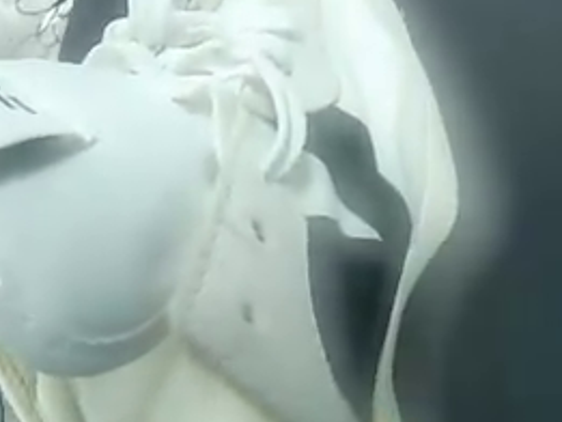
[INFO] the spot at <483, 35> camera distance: 29.3 cm.
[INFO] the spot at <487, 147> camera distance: 26.8 cm.
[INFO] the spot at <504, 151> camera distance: 26.4 cm.
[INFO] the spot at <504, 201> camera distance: 25.6 cm.
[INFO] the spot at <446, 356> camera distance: 23.8 cm.
